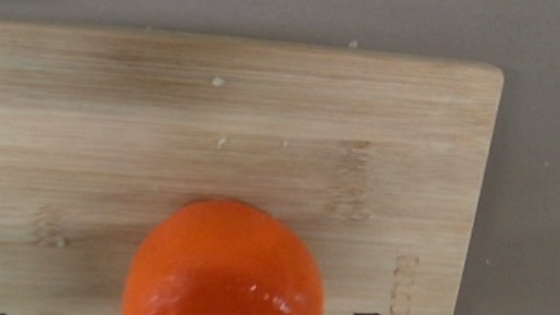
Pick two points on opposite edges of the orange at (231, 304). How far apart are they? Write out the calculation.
Actual span ≈ 7.2 cm
Edges: (122, 304), (324, 304)
Span in pixels = 324 - 122 = 202 px
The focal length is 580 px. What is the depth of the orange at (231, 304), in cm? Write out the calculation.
Depth = focal length · actual span / span in pixels = 580 · 7.2 / 202 = 20.7 cm
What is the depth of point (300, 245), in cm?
22.0
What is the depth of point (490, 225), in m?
0.26
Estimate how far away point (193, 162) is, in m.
0.23
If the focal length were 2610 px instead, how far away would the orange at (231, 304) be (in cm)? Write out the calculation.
Depth = focal length · actual span / span in pixels = 2610 · 7.2 / 202 = 93.0 cm
